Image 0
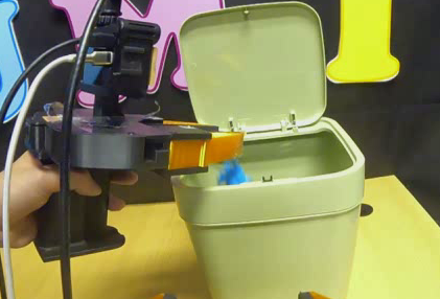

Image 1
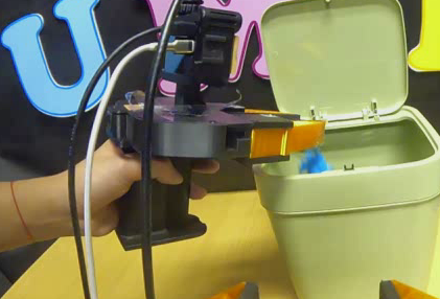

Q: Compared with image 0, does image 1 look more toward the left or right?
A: left
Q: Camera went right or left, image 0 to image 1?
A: left
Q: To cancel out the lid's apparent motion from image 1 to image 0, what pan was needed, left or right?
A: left
